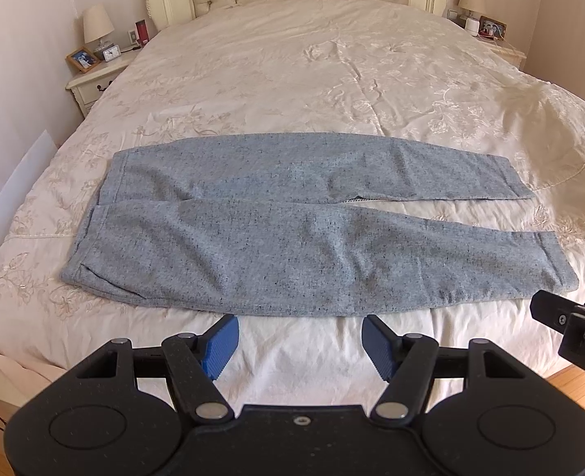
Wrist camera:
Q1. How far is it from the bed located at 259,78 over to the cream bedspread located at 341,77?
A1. 8.8in

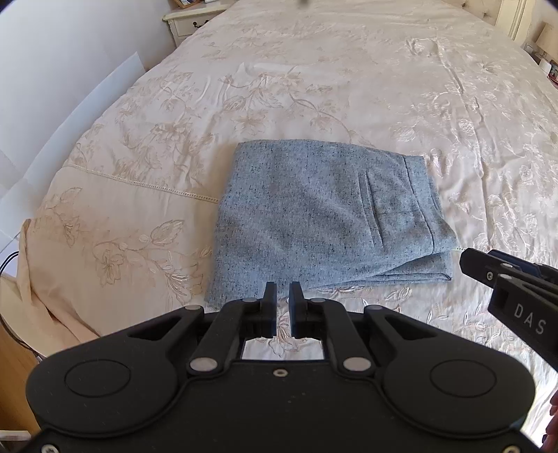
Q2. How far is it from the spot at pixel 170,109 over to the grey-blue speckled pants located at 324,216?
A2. 16.1in

